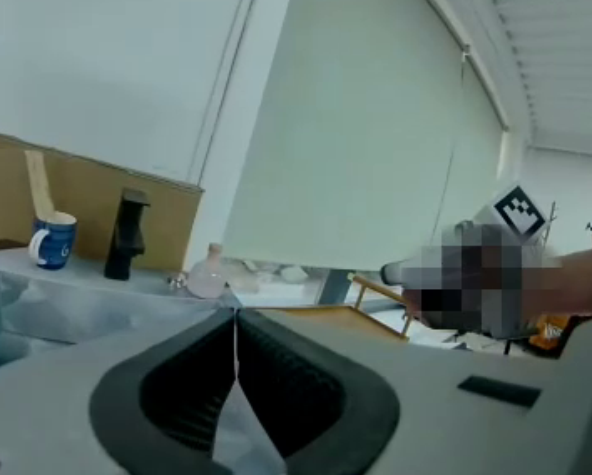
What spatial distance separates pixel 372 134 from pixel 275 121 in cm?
57.9

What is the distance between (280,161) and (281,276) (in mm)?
831

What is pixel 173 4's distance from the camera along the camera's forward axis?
0.379m

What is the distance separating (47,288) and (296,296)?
1413 mm

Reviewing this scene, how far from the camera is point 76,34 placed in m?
0.283

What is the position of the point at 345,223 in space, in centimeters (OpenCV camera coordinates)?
(24.2, -6.6, 126.6)

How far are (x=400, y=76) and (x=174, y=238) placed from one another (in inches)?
56.64

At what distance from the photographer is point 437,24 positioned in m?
1.403

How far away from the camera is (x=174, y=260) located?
56.0cm

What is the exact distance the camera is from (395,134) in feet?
4.360

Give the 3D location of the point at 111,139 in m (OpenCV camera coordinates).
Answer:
(-0.388, -0.200, 0.413)

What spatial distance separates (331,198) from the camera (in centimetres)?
115.4

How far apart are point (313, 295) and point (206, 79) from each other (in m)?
1.405

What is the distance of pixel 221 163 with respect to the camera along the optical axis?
1.874 feet

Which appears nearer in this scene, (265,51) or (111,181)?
(111,181)

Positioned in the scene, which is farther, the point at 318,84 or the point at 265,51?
the point at 318,84

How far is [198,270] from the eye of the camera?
0.494 metres

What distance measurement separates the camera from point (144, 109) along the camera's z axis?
43.5 centimetres

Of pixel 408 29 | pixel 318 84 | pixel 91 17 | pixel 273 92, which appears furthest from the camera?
pixel 408 29

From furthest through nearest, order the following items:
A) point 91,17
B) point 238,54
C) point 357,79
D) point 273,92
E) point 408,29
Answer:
point 408,29 → point 357,79 → point 273,92 → point 238,54 → point 91,17

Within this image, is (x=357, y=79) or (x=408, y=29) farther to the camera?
(x=408, y=29)

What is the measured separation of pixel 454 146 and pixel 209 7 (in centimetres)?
209.1

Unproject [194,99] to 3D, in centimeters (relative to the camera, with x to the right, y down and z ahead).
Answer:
(-22.7, -32.0, 49.5)
